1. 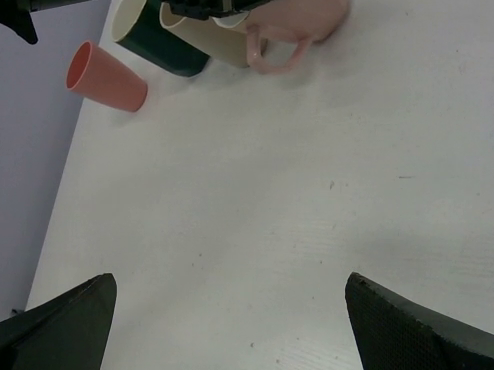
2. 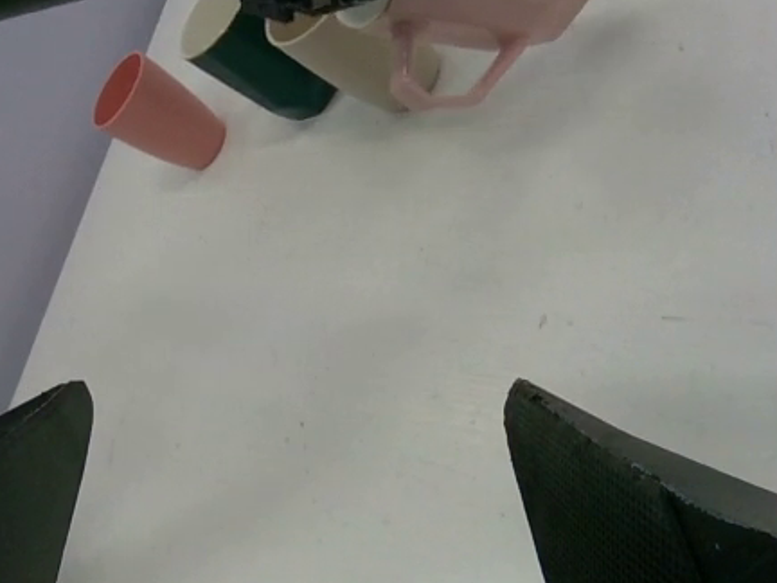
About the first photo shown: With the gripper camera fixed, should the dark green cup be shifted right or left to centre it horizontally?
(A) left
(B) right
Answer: (B)
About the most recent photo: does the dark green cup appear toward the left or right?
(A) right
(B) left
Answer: (B)
